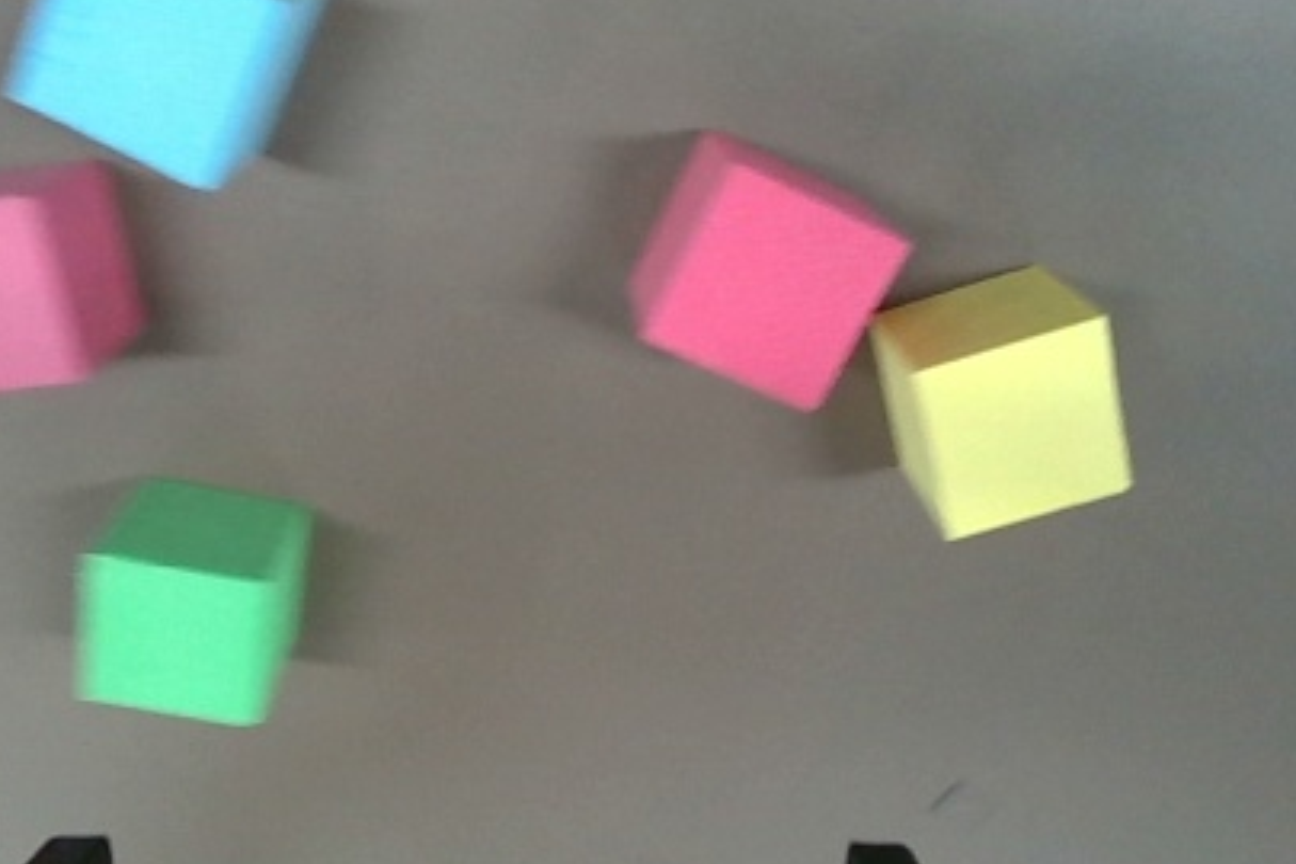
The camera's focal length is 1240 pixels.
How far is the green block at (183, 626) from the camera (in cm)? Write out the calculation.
Real size ≈ 8.3 cm
Endpoints: (168, 715), (208, 488)
Apparent size = √((208 - 168)² + (715 - 488)²) = 230 px
Distance from the camera = focal length · real size / apparent size = 1240 · 8.3 / 230 = 44.7 cm
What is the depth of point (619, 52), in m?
0.407
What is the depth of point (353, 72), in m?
0.409
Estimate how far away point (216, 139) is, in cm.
35.7
